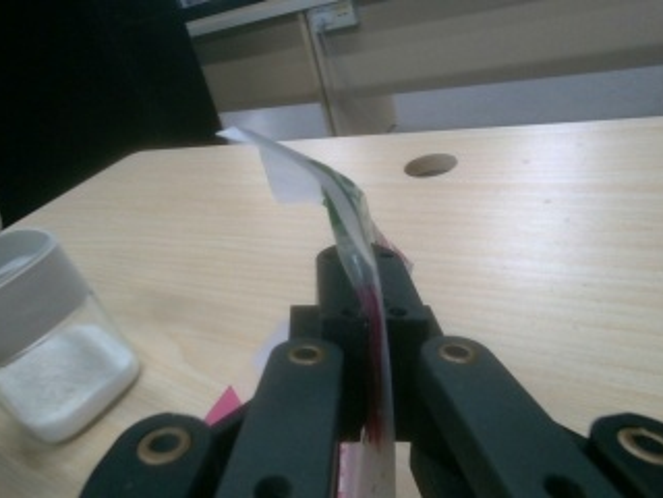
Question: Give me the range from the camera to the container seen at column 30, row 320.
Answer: The distance from the camera to the container seen at column 30, row 320 comes out to 0.22 m.

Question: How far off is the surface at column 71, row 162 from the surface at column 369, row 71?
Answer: The surface at column 369, row 71 and the surface at column 71, row 162 are 1.10 m apart.

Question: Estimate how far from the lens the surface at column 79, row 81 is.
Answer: Relative to the camera, the surface at column 79, row 81 sits at a depth of 1.22 m.

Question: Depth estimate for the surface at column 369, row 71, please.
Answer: From the lens, the surface at column 369, row 71 is about 1.73 m away.

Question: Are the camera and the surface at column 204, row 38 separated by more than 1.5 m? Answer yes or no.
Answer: yes

